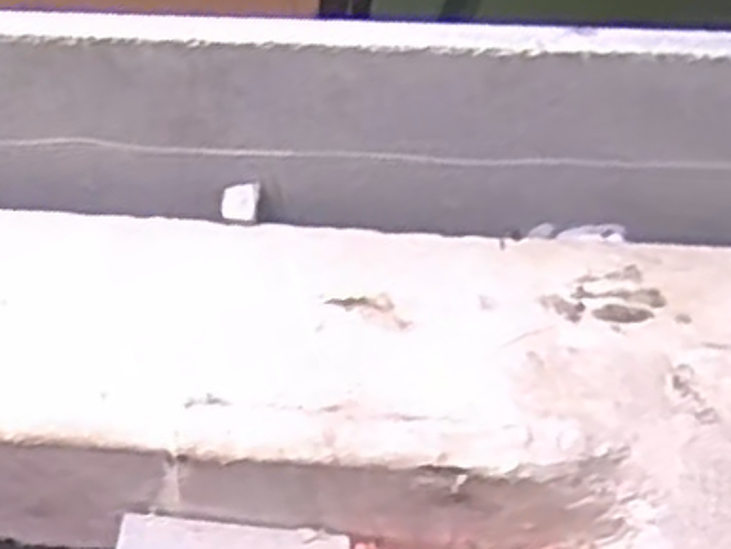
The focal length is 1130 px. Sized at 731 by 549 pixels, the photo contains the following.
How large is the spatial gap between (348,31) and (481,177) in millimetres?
117

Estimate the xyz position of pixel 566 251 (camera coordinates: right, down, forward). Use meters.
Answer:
(0.103, -0.011, 0.617)

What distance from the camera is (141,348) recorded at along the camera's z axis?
541 millimetres

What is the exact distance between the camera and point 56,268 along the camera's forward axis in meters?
0.571

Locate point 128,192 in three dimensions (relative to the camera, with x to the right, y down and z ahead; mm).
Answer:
(-128, -44, 601)

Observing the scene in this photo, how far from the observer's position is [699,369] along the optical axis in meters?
0.565

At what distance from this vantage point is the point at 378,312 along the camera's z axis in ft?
1.869

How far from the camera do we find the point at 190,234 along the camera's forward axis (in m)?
0.593

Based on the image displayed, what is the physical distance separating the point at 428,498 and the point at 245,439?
0.297ft

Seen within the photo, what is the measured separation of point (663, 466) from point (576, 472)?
38mm

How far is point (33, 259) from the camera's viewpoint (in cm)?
57.4

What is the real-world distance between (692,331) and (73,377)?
0.993ft

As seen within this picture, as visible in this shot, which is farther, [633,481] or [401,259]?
[401,259]

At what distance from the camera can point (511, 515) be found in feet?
1.789

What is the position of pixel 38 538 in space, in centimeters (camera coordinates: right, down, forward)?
(-17.3, 14.0, 57.5)

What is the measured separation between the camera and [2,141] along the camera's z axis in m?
0.581

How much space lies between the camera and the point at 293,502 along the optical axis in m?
0.542

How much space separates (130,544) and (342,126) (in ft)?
0.765

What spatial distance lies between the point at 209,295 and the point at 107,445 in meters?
0.101
